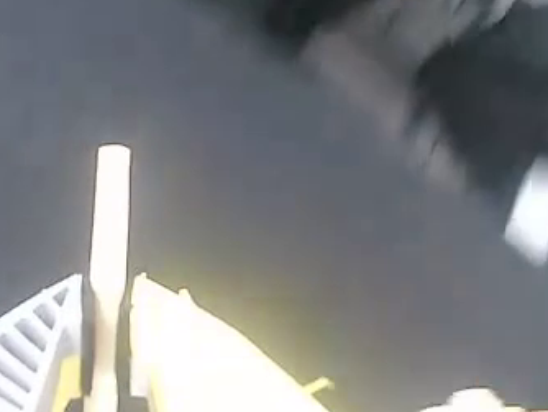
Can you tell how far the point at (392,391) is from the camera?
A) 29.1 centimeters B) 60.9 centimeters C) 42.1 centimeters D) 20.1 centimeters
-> C
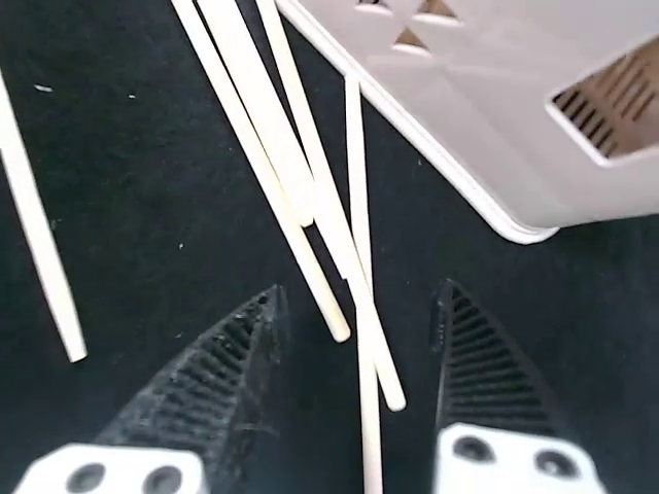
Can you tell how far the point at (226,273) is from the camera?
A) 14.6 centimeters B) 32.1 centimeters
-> A
